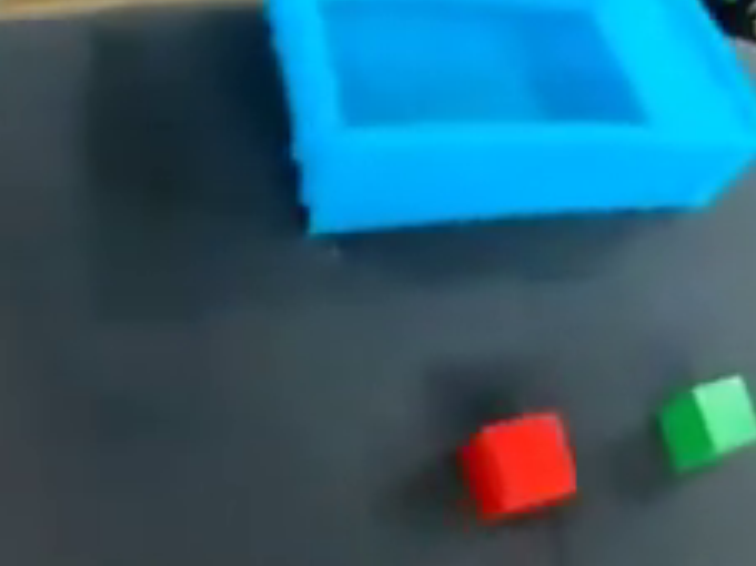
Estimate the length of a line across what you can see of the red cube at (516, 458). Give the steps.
True size ≈ 3.3 cm
Edge pixels: (504, 421), (532, 506)
Size in pixels = √((532 − 504)² + (506 − 421)²) = 89 px
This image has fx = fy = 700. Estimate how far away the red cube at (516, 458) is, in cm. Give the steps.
Distance = focal length × true size / size in pixels = 700 × 3.3 / 89 = 26.0 cm
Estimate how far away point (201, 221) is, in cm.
28.1
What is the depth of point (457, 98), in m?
0.346
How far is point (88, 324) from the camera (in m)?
0.250
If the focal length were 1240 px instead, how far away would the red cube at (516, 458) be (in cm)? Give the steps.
Distance = focal length × true size / size in pixels = 1240 × 3.3 / 89 = 46.0 cm
